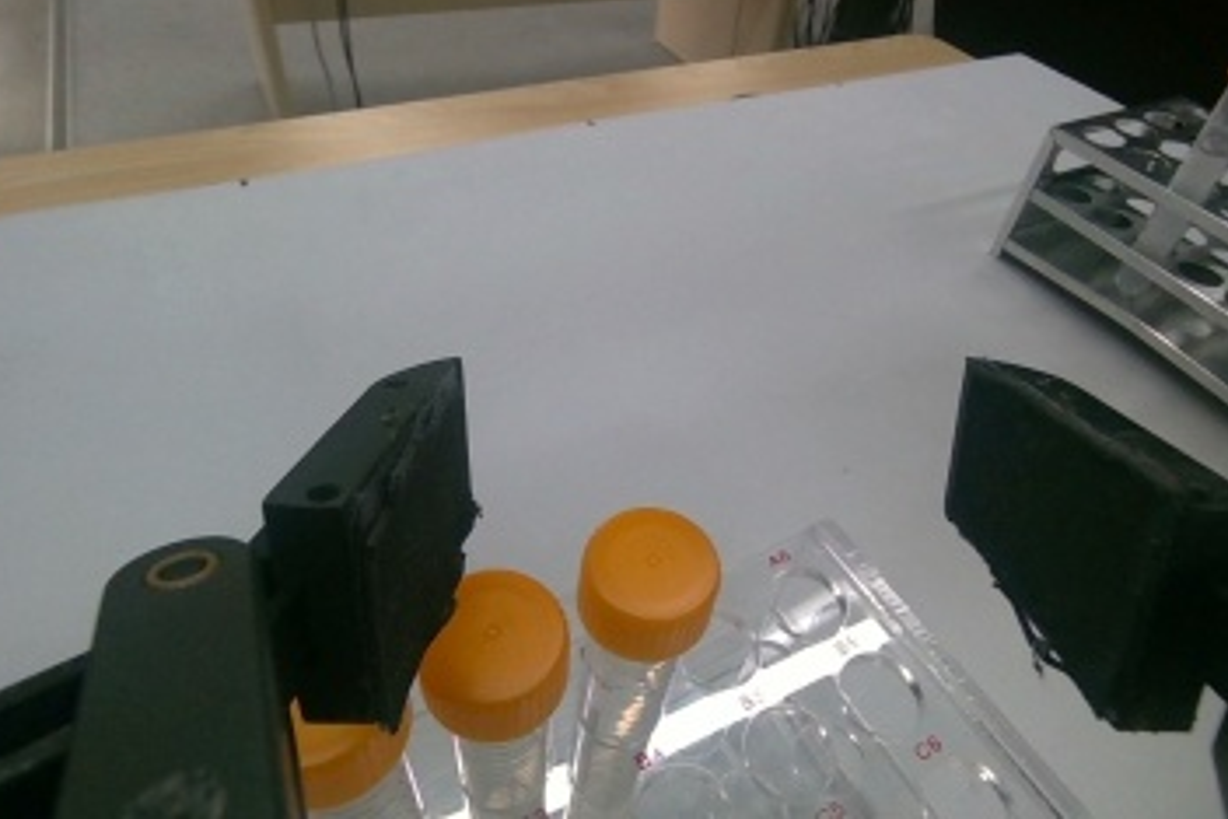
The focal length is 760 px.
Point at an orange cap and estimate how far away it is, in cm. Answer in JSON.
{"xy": [652, 565], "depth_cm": 11.2}
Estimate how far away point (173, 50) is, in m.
2.05
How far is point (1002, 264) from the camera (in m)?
0.40
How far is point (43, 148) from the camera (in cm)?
165.0
